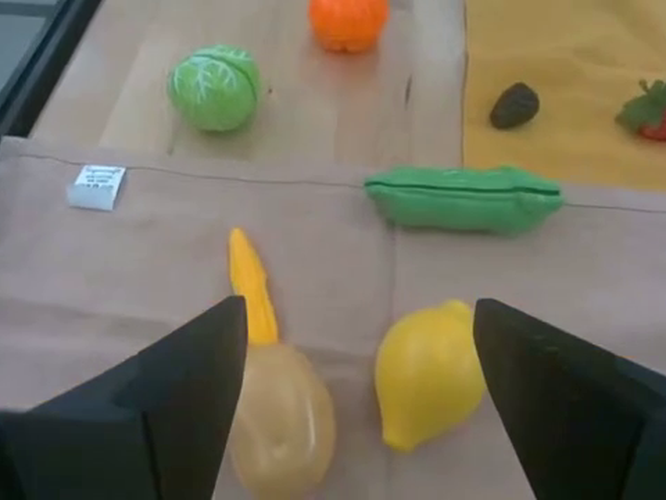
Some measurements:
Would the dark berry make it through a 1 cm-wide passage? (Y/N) N
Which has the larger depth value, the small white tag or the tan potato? The small white tag
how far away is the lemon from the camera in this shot 16.5 cm
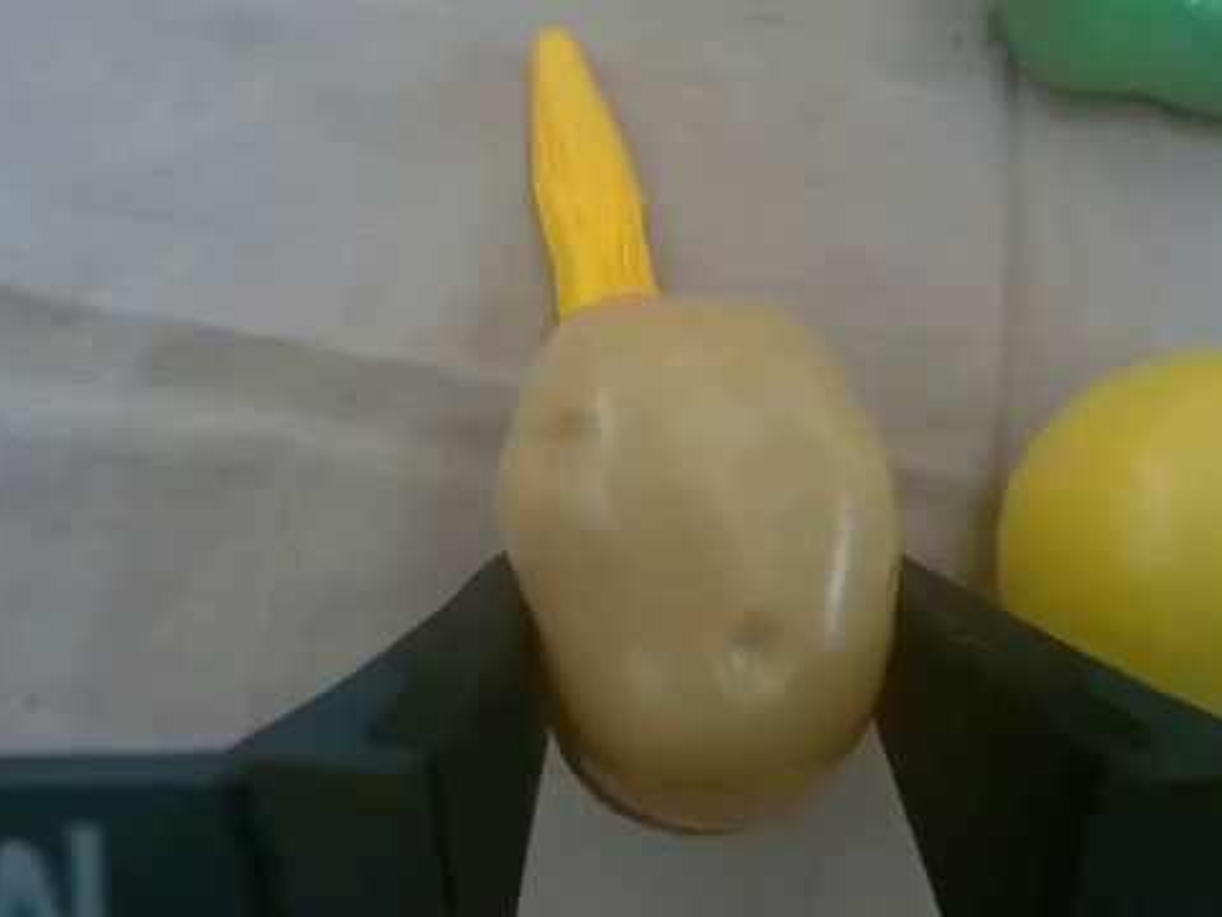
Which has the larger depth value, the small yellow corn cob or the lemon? The small yellow corn cob
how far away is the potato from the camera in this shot 8.2 cm
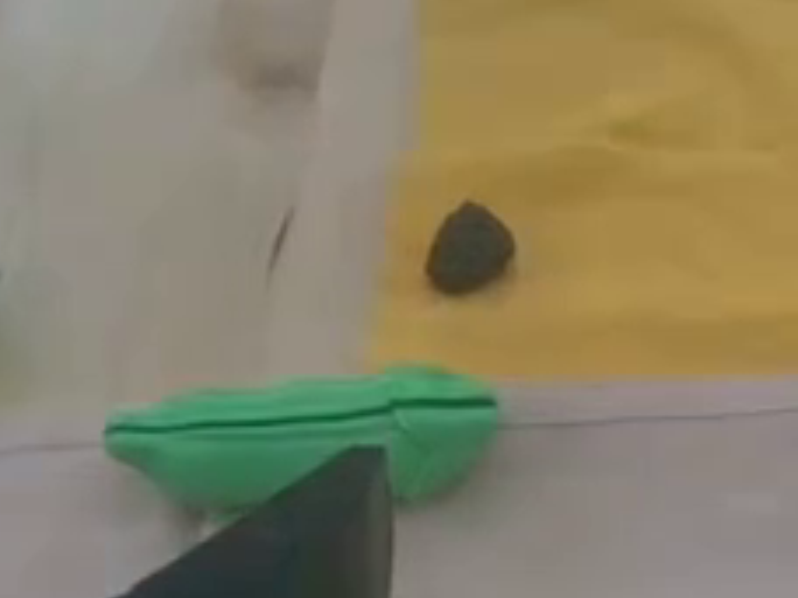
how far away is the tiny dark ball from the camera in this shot 33.7 cm
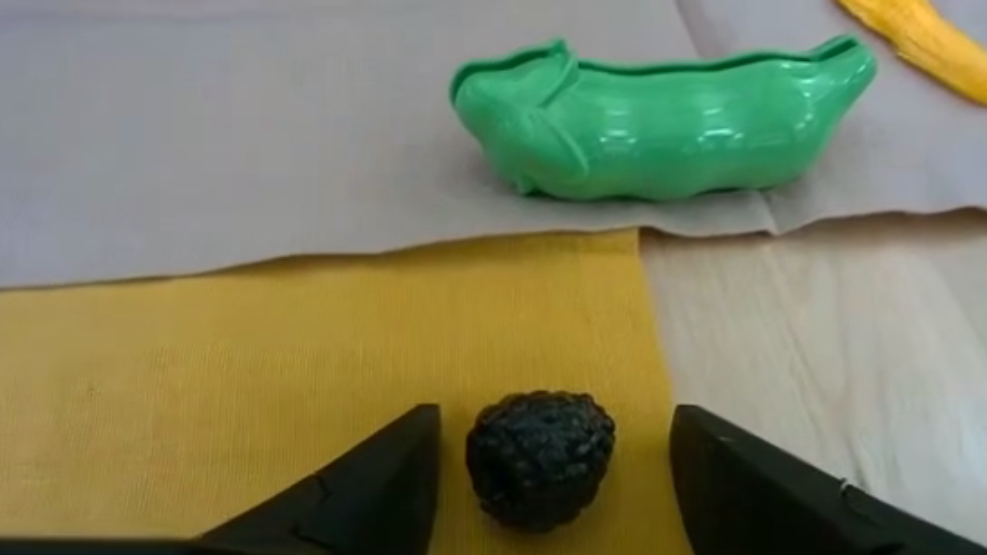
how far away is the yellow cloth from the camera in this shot 11.0 cm
